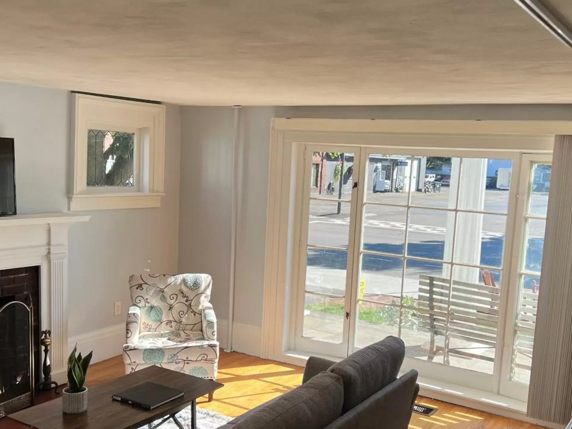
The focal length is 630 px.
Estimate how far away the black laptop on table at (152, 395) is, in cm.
341.0
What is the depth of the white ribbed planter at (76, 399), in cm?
319.7
